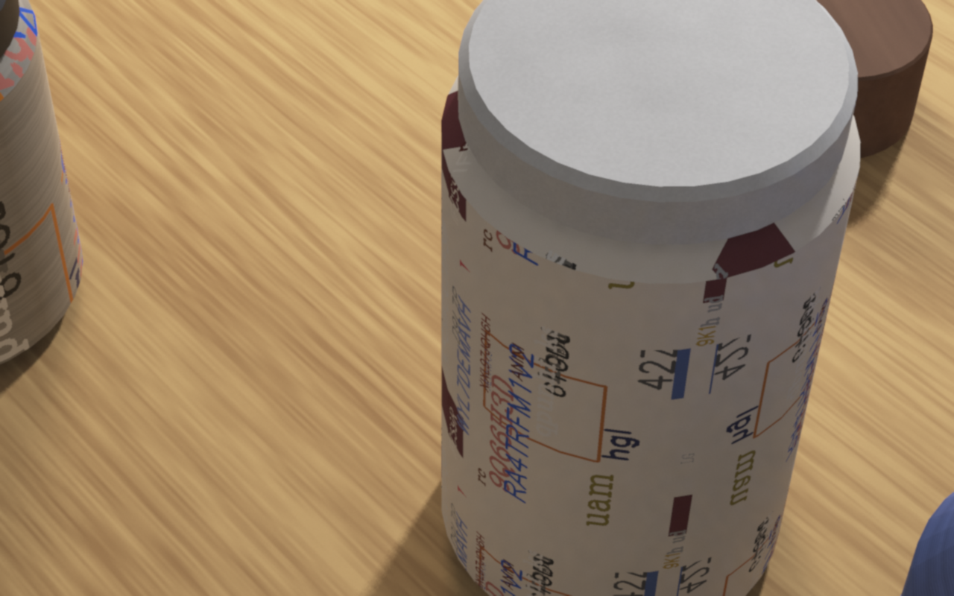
What's the depth to the jar located at (x=636, y=285)?
1: 76.0 centimetres
2: 35.9 centimetres
2

Along the viewing direction, how far away is pixel (x=577, y=363)?
1: 37.9 centimetres
2: 13.4 centimetres
3: 8.0 centimetres
4: 22.6 centimetres
1

In terms of depth, which comes first from the camera: pixel (x=27, y=465) or pixel (x=330, y=131)?
1: pixel (x=27, y=465)
2: pixel (x=330, y=131)
1

Pixel (x=860, y=173) and the jar located at (x=636, y=285): distance?
1: 8.2 centimetres
2: 22.6 centimetres
3: 13.6 centimetres
2

Under 16 centimetres from the camera, pixel (x=812, y=204)?
1: No
2: Yes
1

Compute the depth of pixel (x=860, y=173) in camera coordinates.
1: 23.9 centimetres
2: 36.8 centimetres
3: 56.6 centimetres
4: 87.2 centimetres
3

Tell me how far into the scene pixel (x=175, y=522) sits, measured from the camera.
1: 31.9 centimetres
2: 47.7 centimetres
2

